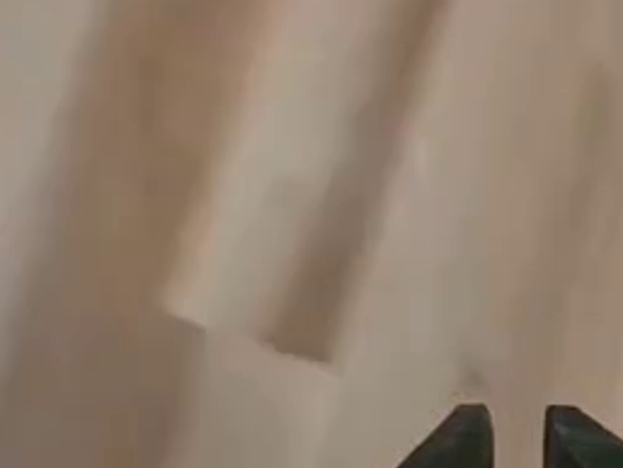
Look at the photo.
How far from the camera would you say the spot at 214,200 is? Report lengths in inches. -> 8.2 inches
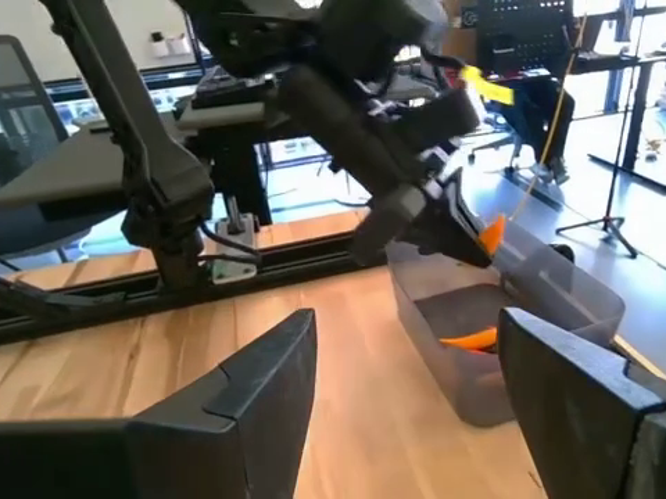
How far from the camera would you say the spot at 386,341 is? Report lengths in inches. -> 17.4 inches
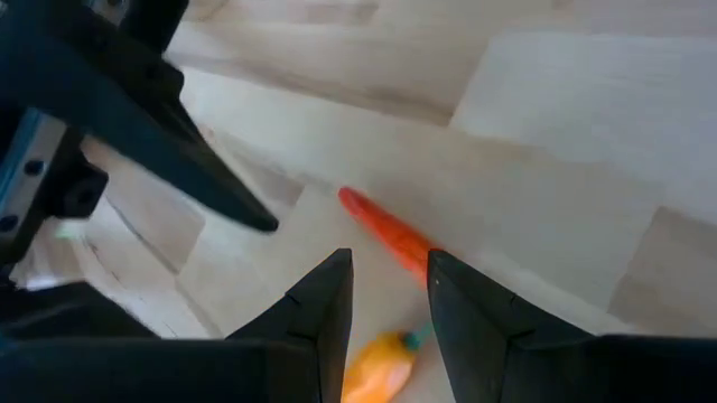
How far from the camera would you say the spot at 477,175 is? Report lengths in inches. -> 4.8 inches
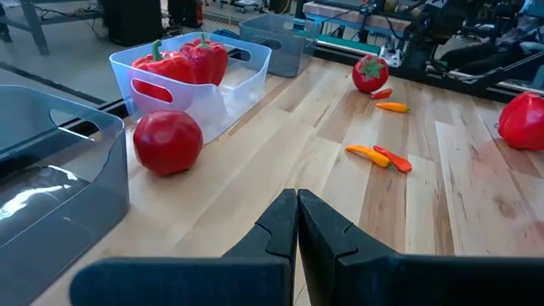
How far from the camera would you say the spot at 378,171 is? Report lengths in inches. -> 13.2 inches
